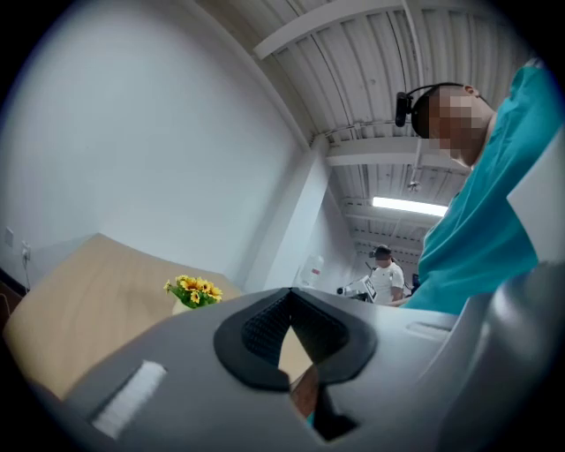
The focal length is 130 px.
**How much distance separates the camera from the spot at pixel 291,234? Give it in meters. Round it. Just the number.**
1.4

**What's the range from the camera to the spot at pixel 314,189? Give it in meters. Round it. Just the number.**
1.7

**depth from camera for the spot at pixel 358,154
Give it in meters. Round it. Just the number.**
1.5

